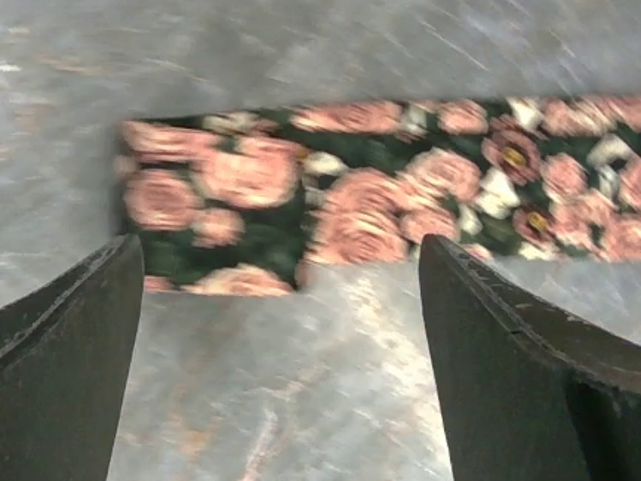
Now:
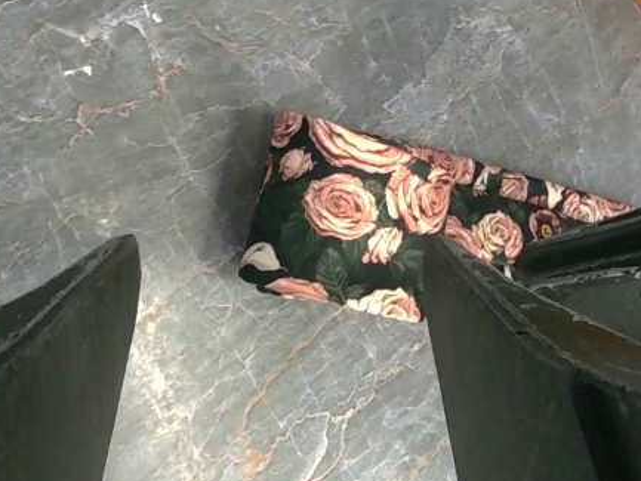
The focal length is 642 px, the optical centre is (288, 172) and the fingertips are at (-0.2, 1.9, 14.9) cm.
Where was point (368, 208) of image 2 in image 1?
[182, 195]
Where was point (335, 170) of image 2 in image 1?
[146, 167]
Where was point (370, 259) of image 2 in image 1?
[214, 243]
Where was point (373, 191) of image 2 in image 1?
[182, 178]
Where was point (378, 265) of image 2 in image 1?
[227, 247]
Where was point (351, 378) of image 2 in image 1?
[288, 352]
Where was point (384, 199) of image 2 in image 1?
[194, 183]
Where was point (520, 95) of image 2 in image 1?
[456, 13]
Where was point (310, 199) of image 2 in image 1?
[128, 199]
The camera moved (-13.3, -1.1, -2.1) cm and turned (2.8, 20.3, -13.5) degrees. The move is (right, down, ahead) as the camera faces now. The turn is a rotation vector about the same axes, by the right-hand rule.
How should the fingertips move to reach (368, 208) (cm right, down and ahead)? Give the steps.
Same point in image 1: (182, 195)
Lens distortion: small
Corrected for the turn = (182, 195) rotated by (-2.8, -20.3, 13.5) degrees = (-83, 173)
Parallax in x = -83 − 368 = -451 px
Pixels from centre = -83 − 288 = -371 px
Depth = (focal length × move right − pixels from centre × move ahead) / parallax = (642 × (-13.3) − (-371) × (-2.1)) / (-451) = (-8538.6 − 779.1) / (-451) = -9317.7 / (-451) = 20.7 cm
Right of the camera = (x − centre x) × depth / focal length = (368 − 288) × 20.7 / 642 = 2.6 cm
Down from the camera = (y − centre y) × depth / focal length = (208 − 172) × 20.7 / 642 = 1.2 cm
From the fingertips = (right, down, depth) − fingertips = (2.6, 1.2, 20.7) − (-0.2, 1.9, 14.9) = (2.8, -0.7, 5.8) cm
Between the fingers? no
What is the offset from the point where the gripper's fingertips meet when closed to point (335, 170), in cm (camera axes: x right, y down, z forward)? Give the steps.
Same point in image 1: (146, 167)
Lens distortion: small
Corrected for the turn = (146, 167) rotated by (-2.8, -20.3, 13.5) degrees = (-120, 132)
Parallax in x = -120 − 335 = -455 px
Pixels from centre = -120 − 288 = -408 px
Depth = (focal length × move right − pixels from centre × move ahead) / parallax = (642 × (-13.3) − (-408) × (-2.1)) / (-455) = (-8538.6 − 856.8) / (-455) = -9395.4 / (-455) = 20.6 cm
Right of the camera = (x − centre x) × depth / focal length = (335 − 288) × 20.6 / 642 = 1.5 cm
Down from the camera = (y − centre y) × depth / focal length = (170 − 172) × 20.6 / 642 = -0.1 cm
From the fingertips = (right, down, depth) − fingertips = (1.5, -0.1, 20.6) − (-0.2, 1.9, 14.9) = (1.7, -2.0, 5.7) cm
Between the fingers? no
